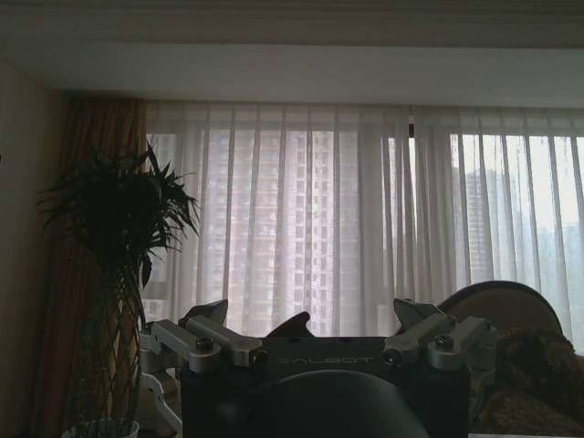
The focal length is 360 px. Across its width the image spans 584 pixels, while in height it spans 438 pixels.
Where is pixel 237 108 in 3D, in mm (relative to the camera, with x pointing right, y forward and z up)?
(-420, 2677, 857)

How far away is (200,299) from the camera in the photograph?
2426 mm

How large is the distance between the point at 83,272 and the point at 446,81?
8.471ft

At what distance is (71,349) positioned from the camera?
2.24m

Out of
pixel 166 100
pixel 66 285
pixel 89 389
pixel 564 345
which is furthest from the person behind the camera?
pixel 166 100

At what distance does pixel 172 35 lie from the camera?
181.1 cm

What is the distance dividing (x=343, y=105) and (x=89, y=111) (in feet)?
5.94

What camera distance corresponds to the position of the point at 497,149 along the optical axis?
2.68 m

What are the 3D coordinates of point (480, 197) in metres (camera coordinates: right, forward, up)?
(1.361, 2.622, 0.188)

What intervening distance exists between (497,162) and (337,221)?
1286mm

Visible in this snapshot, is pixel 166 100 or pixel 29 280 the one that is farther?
pixel 166 100

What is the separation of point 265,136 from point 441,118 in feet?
4.38

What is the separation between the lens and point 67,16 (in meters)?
1.80

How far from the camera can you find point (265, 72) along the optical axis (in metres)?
2.12

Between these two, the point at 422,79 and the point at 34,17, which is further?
the point at 422,79

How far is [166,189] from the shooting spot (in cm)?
191.6

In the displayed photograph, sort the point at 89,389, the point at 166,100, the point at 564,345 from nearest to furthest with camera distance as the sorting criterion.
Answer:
the point at 564,345
the point at 89,389
the point at 166,100

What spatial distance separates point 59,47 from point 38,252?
1.24 m

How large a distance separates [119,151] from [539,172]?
3.01 meters

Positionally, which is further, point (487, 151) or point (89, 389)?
point (487, 151)

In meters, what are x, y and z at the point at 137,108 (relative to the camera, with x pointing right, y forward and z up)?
(-1.107, 2.530, 0.813)

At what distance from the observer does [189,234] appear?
255.1cm

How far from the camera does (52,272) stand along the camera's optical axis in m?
2.33
